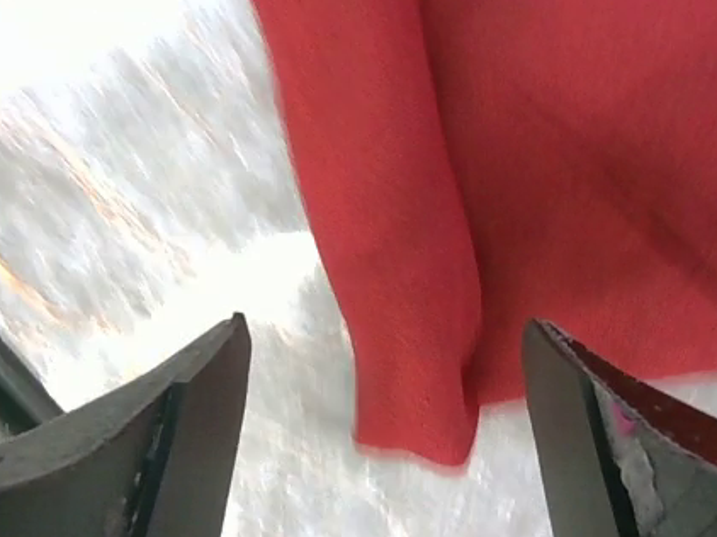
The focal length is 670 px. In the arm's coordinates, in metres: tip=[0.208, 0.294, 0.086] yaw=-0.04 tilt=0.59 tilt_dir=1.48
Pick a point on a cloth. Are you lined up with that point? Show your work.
Cloth: pixel (609, 79)
Going straight down, the gripper lands at: (379, 271)
Offset right in the image ≈ 0.071 m
Offset up in the image ≈ 0.053 m
Image right, in the arm's axes = (cos(yaw), sin(yaw)) = (cos(-0.04), sin(-0.04)) = (0.999, -0.040)
Image up, in the arm's axes = (-sin(yaw), cos(yaw)) = (0.040, 0.999)
Move = offset right * image right + offset up * image up = 0.071 * (0.999, -0.040) + 0.053 * (0.040, 0.999) = (0.073, 0.050) m
Target = tip + move = (0.208, 0.294) + (0.073, 0.050) = (0.281, 0.344) m
Length of the move = sqrt(0.073^2 + 0.050^2) = 0.088 m
Lined up (within 0.02 m)? 0.088 >= 0.02, so no
